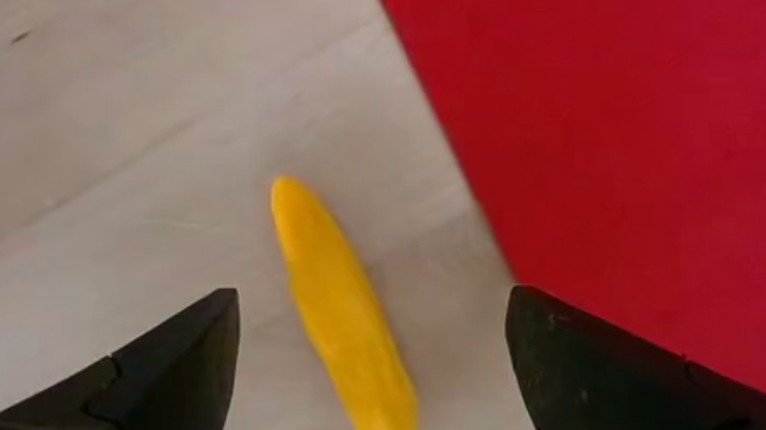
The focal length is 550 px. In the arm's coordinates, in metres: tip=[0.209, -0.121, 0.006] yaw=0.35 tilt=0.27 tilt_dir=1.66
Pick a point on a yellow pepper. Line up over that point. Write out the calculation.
Yellow pepper: pixel (343, 316)
Where the gripper would land: (359, 310)
Offset right in the picture ≈ -0.004 m
Offset up in the picture ≈ -0.001 m
Picture right, in the arm's axes = (cos(yaw), sin(yaw)) = (cos(0.35), sin(0.35)) = (0.939, 0.343)
Picture up, in the arm's axes = (-sin(yaw), cos(yaw)) = (-0.343, 0.939)
Move = offset right × picture right + offset up × picture up = -0.004 × (0.939, 0.343) + (-0.001) × (-0.343, 0.939) = (-0.003, -0.002) m
New position = tip + move = (0.209, -0.121) + (-0.003, -0.002) = (0.206, -0.123) m
Distance to move = √((-0.003)² + (-0.002)²) = 0.004 m
Lined up already (within 0.02 m)? 0.004 < 0.02, so yes
